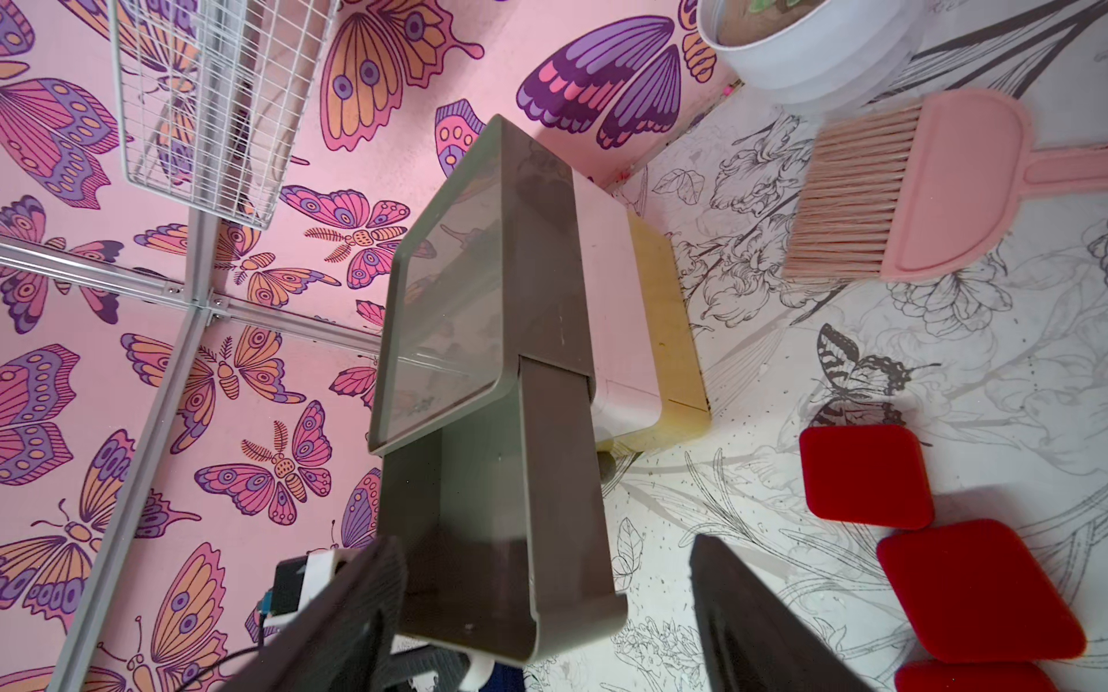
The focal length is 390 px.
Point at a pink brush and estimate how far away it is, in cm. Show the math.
Location: (921, 176)
Endpoints: (913, 104), (963, 268)
Size in the image = sqrt((963 - 913)^2 + (268 - 104)^2) = 171 px
Actual size ≈ 11.5 cm
Depth = focal length * actual size / size in the image = 390 * 11.5 / 171 = 26.2 cm
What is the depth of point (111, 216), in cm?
55.6
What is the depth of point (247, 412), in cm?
71.9
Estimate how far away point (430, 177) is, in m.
0.523
